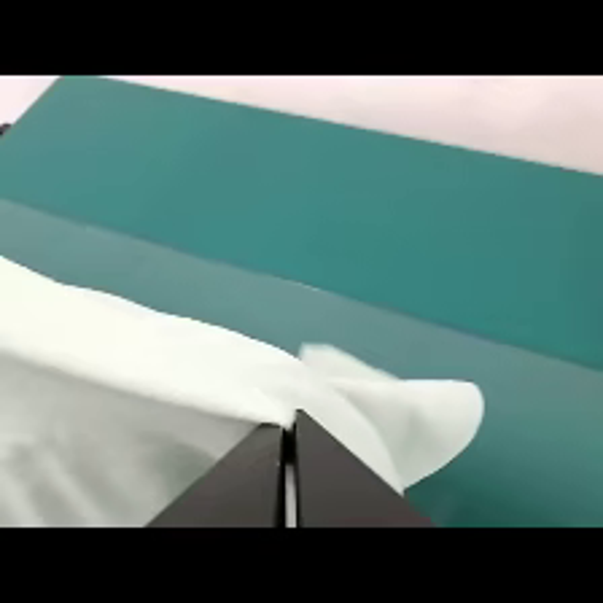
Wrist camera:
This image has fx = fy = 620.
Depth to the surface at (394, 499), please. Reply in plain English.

11.5 centimeters, roughly.

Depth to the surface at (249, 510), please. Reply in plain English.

10.9 centimeters, roughly.

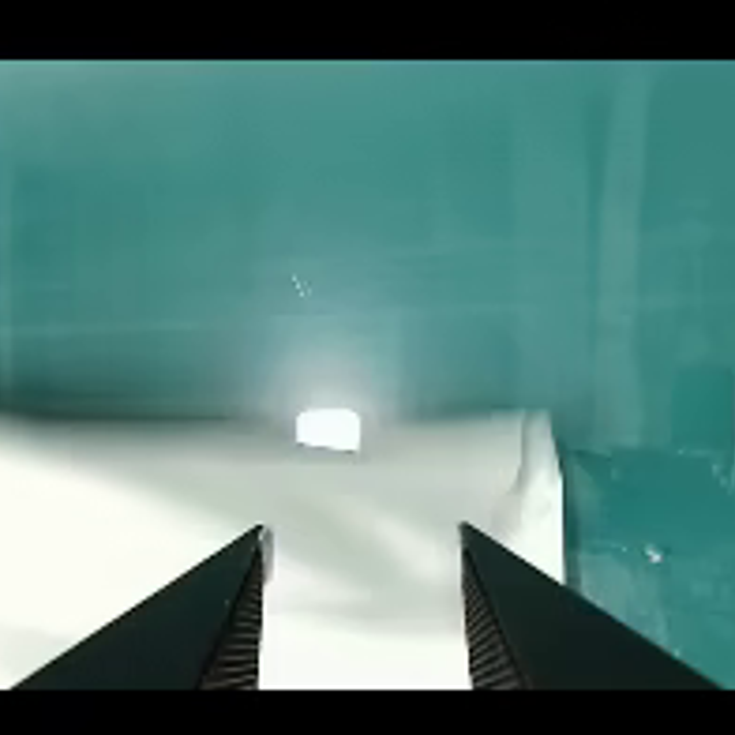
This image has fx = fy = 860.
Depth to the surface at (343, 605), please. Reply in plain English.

31.9 centimeters, roughly.

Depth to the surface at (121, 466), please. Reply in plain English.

34.0 centimeters, roughly.

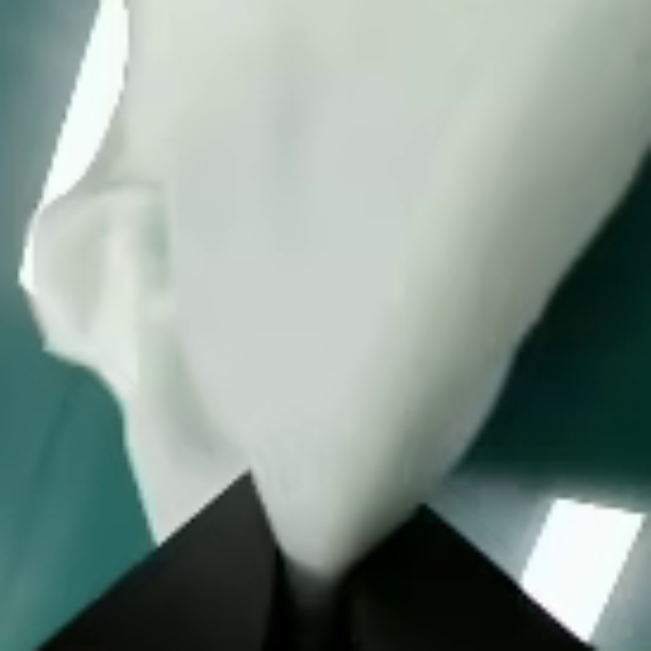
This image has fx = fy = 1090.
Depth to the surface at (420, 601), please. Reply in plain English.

11.9 centimeters, roughly.

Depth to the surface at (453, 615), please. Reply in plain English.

11.4 centimeters, roughly.

